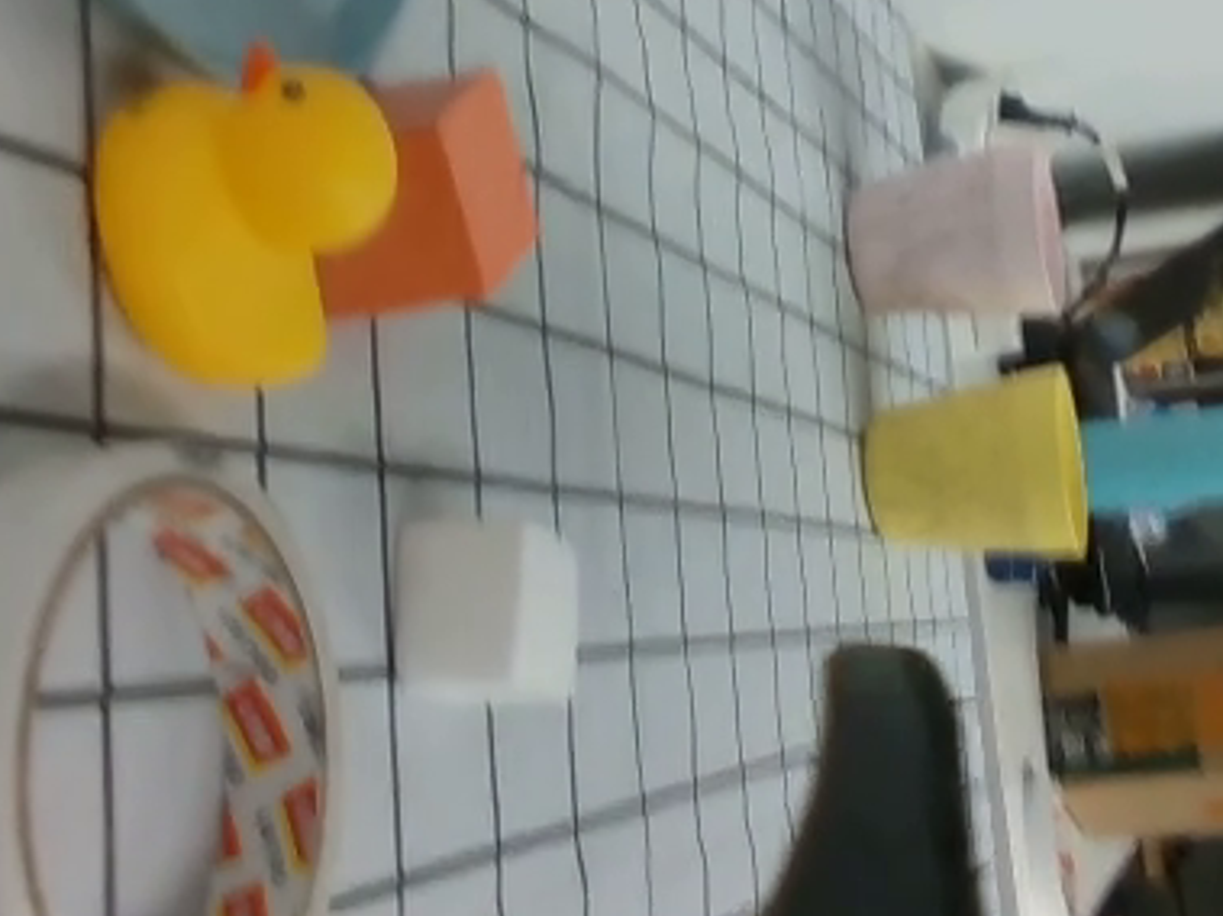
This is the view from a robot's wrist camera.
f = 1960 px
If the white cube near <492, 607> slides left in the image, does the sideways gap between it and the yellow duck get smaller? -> Yes.
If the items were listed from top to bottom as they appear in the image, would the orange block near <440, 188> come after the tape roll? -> No.
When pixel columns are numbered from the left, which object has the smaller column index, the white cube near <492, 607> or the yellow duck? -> The yellow duck.
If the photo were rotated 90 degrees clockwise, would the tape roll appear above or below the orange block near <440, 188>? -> Above.
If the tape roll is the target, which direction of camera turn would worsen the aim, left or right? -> Right.
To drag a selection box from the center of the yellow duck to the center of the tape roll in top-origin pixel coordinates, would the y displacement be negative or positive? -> Positive.
